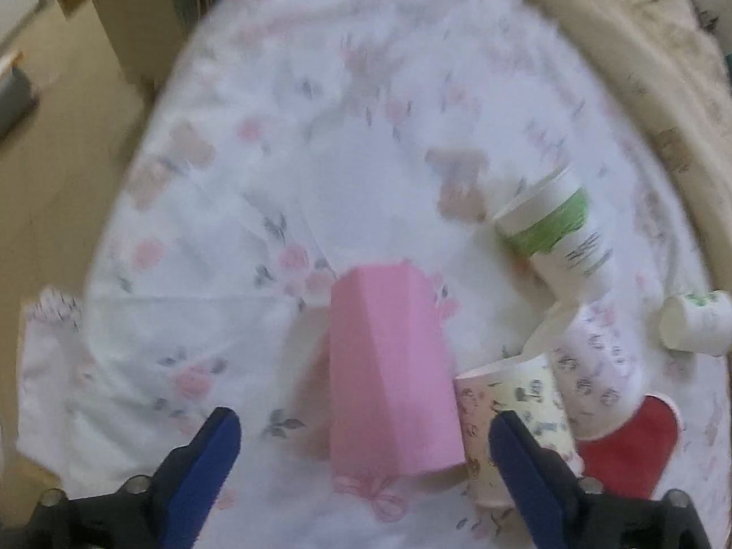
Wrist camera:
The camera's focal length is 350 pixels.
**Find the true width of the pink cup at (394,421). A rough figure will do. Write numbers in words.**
six centimetres

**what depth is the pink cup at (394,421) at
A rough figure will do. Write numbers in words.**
fourteen centimetres

